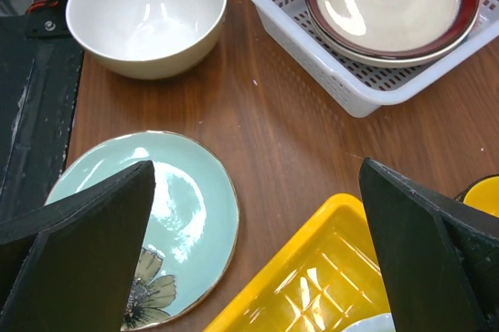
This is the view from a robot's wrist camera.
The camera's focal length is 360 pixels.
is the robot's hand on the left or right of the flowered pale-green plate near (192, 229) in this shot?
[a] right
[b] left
[a] right
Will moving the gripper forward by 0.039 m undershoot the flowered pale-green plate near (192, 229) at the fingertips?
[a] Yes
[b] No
[a] Yes
